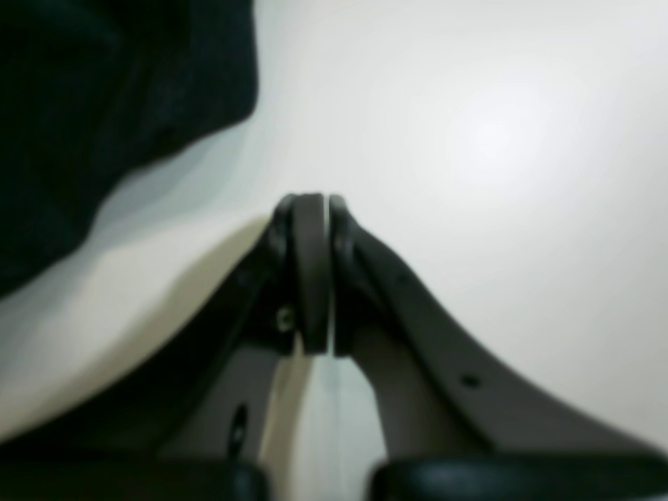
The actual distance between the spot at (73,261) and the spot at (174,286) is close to 3.1 centimetres.
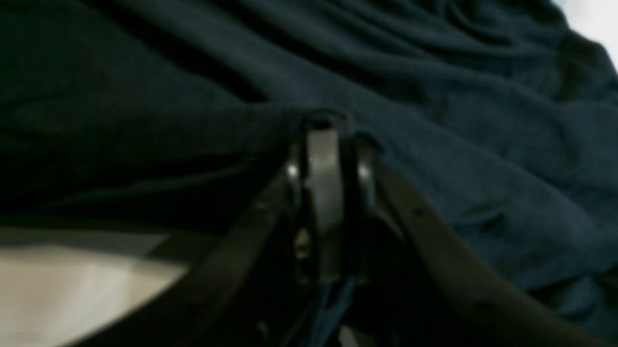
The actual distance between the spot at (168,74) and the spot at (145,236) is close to 8.8 centimetres.
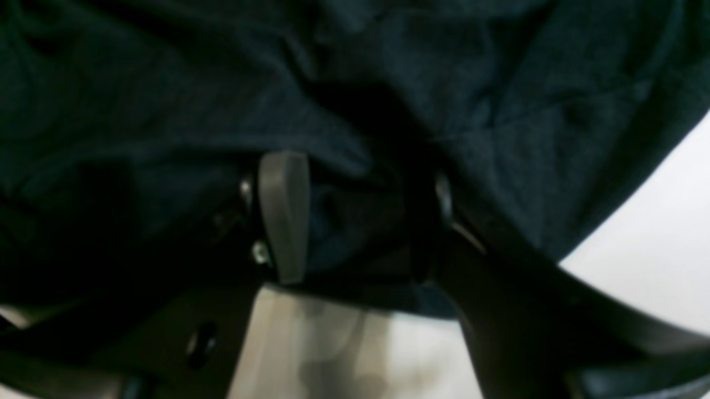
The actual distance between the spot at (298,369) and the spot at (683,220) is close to 15.4 centimetres.
